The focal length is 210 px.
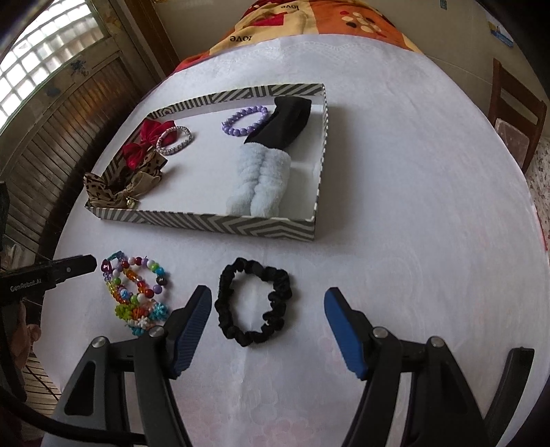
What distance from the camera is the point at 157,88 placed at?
39.7cm

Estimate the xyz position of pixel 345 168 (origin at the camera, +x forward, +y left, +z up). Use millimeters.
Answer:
(201, -83, 69)

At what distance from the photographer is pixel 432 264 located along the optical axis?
0.140 meters

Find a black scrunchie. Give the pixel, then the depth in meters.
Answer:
(254,303), 0.163 meters

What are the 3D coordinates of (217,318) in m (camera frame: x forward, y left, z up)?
(0.163, 0.040, -0.069)

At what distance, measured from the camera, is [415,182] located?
17.8 centimetres

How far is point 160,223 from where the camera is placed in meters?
0.210

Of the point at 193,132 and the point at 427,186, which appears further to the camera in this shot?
the point at 193,132

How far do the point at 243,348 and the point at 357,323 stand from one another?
102mm

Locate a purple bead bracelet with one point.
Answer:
(246, 120)

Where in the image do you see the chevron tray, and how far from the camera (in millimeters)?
(223, 226), 178 millimeters

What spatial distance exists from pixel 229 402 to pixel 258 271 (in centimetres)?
11.4

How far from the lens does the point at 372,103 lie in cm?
24.6

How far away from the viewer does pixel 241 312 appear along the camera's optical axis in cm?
16.1

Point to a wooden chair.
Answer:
[516,113]

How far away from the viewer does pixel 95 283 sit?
0.208 m

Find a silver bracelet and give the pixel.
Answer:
[173, 139]

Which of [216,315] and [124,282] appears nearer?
[216,315]

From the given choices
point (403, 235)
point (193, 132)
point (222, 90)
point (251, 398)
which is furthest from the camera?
point (222, 90)

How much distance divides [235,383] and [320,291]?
0.101m

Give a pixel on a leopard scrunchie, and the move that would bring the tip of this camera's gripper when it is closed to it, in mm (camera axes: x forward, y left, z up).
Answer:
(124, 185), offset (127, 211, 109)

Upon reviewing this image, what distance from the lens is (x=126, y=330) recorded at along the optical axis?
17.2cm

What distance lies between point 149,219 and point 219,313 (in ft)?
0.417
